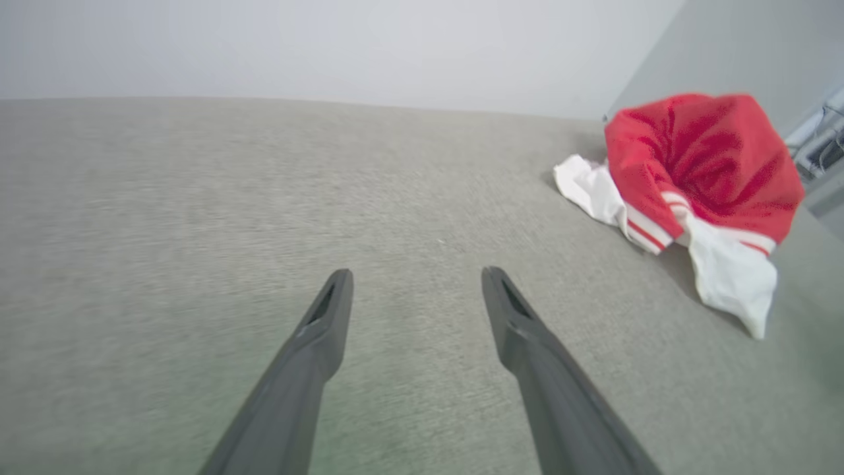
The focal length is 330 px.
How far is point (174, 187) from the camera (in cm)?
19.2
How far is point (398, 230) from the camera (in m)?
0.20
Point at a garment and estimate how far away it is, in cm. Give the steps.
Position in the image: (699, 165)
Endpoints: (657, 254), (765, 113)
Span in the image = sqrt((765 - 657)^2 + (254 - 113)^2) = 178 px
Actual span ≈ 13.4 cm
Distance = focal length * actual span / span in the image = 330 * 13.4 / 178 = 24.8 cm
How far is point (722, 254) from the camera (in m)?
0.22
